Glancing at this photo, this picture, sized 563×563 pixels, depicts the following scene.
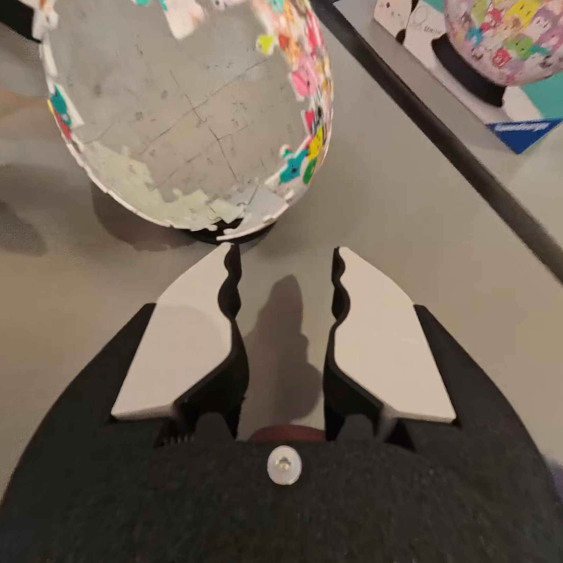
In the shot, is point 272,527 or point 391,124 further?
point 391,124

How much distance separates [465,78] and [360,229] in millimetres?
165

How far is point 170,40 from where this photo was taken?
8.5 centimetres

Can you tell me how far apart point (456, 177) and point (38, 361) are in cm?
32.3

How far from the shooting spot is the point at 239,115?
100 mm

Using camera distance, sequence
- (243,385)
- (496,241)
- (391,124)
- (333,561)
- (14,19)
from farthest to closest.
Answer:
(391,124) > (496,241) > (14,19) > (243,385) > (333,561)

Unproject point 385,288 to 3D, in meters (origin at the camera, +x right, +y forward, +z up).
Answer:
(0.036, 0.097, -0.002)

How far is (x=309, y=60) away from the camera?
104 mm

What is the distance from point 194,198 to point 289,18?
0.243 ft

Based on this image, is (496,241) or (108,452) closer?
(108,452)

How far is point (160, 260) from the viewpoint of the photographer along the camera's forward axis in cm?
19.4

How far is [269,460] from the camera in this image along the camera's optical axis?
0.051 m

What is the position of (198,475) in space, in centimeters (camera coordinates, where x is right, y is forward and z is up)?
(-1.4, 4.9, -3.3)

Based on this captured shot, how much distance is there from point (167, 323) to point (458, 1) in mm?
303

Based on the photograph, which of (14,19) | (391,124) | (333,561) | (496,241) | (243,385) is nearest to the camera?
(333,561)

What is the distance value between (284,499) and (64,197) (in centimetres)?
24.0

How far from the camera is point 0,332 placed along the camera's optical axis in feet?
0.582

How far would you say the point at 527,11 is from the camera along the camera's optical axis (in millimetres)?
174

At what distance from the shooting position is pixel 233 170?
113mm

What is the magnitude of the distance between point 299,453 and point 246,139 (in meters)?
0.103

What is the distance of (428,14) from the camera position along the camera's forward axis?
8.71 inches

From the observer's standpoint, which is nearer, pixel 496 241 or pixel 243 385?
pixel 243 385

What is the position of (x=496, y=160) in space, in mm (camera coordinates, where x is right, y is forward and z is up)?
(181, 228, 102)
